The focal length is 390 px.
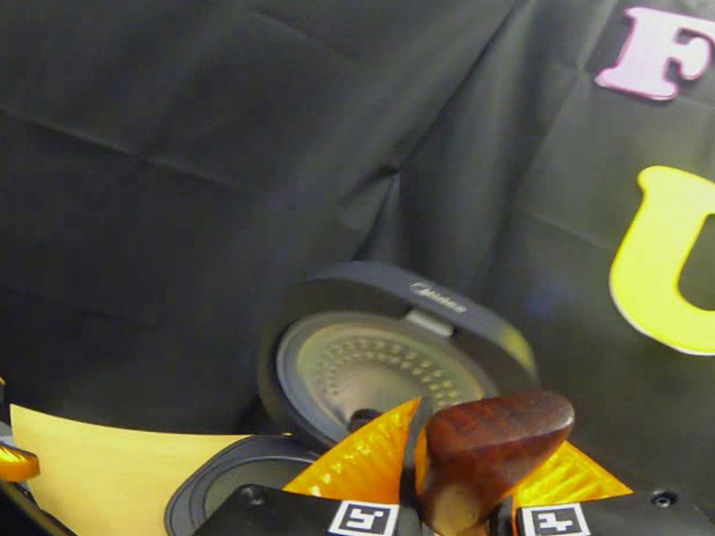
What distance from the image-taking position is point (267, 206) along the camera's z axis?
855 millimetres

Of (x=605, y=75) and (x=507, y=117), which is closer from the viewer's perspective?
(x=605, y=75)

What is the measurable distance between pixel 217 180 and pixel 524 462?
838mm

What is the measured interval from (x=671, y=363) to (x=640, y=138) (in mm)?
522

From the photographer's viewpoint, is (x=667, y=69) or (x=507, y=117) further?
(x=507, y=117)

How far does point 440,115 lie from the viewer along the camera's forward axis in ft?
3.150

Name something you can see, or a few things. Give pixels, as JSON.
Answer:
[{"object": "pot", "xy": [211, 486]}]

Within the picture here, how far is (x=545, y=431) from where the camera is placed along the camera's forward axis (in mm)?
62

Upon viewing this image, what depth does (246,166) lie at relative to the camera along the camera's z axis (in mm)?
794

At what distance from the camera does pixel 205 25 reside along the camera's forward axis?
0.586 m

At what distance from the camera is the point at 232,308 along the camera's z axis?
912mm

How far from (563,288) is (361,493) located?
723 mm

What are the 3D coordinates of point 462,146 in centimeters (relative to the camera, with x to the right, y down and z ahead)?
(26.1, -35.7, 89.5)

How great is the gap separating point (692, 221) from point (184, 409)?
1309 mm

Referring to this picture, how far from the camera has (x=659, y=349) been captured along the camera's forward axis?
0.492 meters

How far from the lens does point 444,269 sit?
2.868 feet

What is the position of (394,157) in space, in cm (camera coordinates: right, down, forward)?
(9.0, -32.9, 94.8)

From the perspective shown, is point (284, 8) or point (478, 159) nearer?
point (284, 8)
